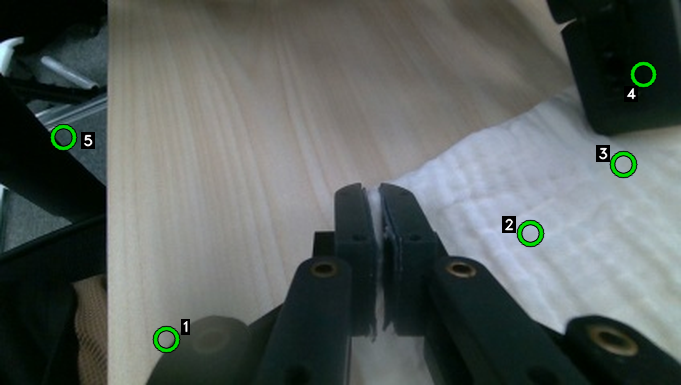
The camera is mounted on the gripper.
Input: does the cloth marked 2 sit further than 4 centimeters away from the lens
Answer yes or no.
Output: Yes.
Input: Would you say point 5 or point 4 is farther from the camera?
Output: Point 5.
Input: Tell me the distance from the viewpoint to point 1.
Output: 11.2 centimeters.
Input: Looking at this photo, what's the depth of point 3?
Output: 11.0 centimeters.
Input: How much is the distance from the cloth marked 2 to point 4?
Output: 5.7 centimeters.
